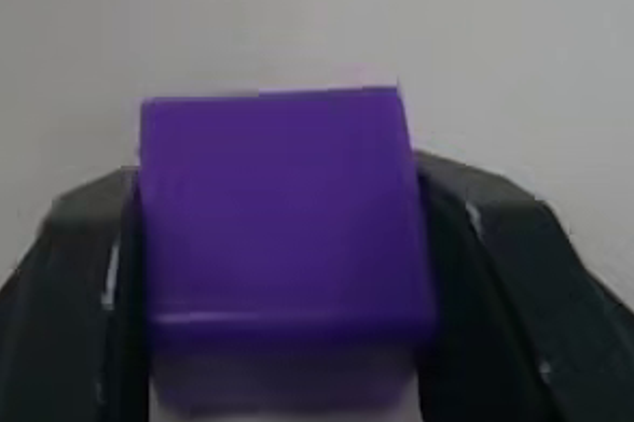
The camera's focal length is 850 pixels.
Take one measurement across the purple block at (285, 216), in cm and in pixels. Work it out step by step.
Physical size ≈ 3.6 cm
Endpoints: (278, 91), (298, 411)
Apparent size = √((298 − 278)² + (411 − 91)²) = 321 px
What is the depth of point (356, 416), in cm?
9.6
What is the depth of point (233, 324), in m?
0.079
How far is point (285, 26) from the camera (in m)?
0.123
